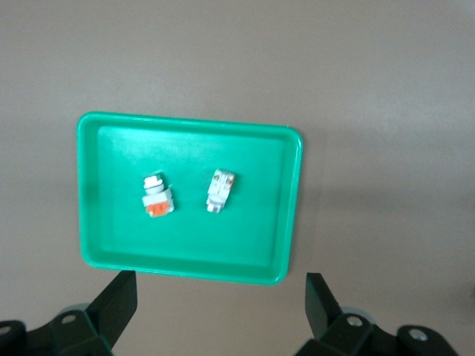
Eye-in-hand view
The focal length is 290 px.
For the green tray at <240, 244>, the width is 0.34 metres.
